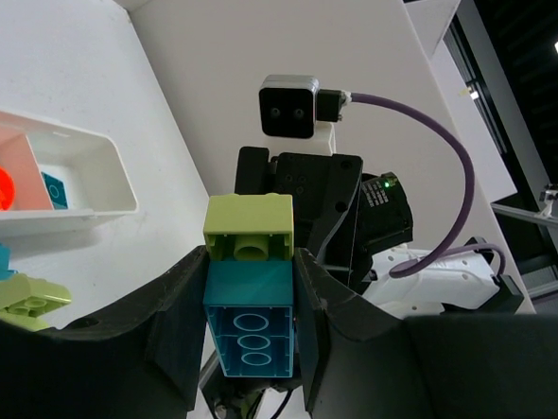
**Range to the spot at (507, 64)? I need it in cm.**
333.1 centimeters

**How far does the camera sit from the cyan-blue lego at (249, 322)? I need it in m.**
0.139 meters

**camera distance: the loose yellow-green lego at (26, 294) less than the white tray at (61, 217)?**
yes

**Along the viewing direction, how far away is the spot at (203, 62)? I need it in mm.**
832 millimeters

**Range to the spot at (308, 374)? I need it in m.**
0.096 meters

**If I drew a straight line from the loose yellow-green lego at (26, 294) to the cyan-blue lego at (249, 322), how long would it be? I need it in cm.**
17.9 centimeters

